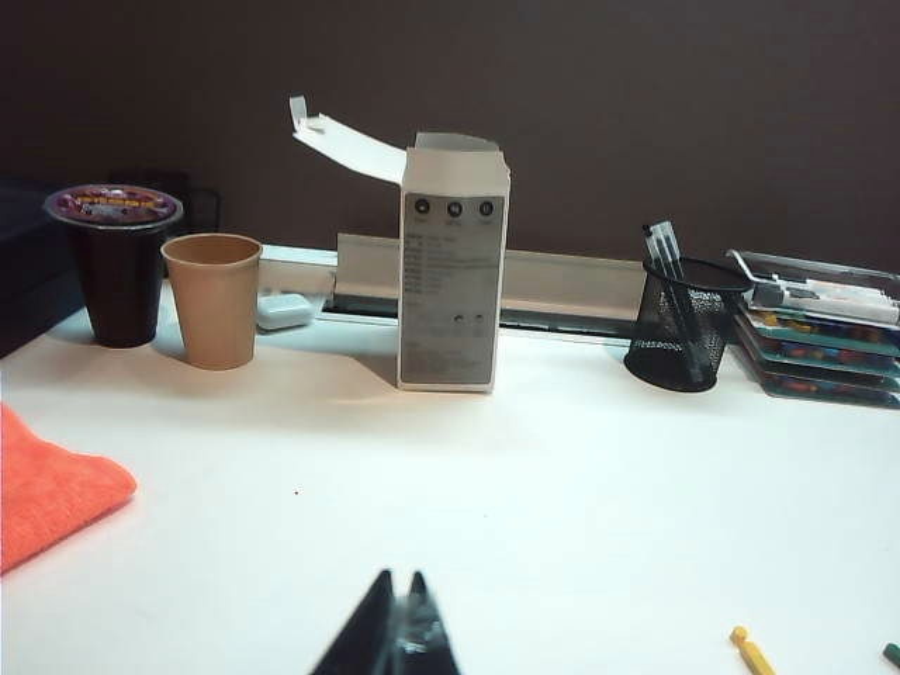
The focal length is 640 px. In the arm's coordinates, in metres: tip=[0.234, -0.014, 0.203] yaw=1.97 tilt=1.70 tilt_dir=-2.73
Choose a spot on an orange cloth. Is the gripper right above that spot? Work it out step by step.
Orange cloth: at (49, 485)
Where the gripper would land: below the picture
Offset right in the picture ≈ -0.215 m
Offset up in the picture ≈ 0.226 m
Picture right, in the arm's axes = (cos(yaw), sin(yaw)) = (cos(1.97), sin(1.97)) = (-0.389, 0.921)
Picture up, in the arm's axes = (-sin(yaw), cos(yaw)) = (-0.921, -0.389)
Move = offset right · picture right + offset up · picture up = -0.215 · (-0.389, 0.921) + 0.226 · (-0.921, -0.389) = (-0.125, -0.286) m
Target = tip + move = (0.234, -0.014) + (-0.125, -0.286) = (0.109, -0.300) m
Distance to move = √((-0.125)² + (-0.286)²) = 0.312 m
Lined up (within 0.02 m)? 0.312 ≥ 0.02, so no
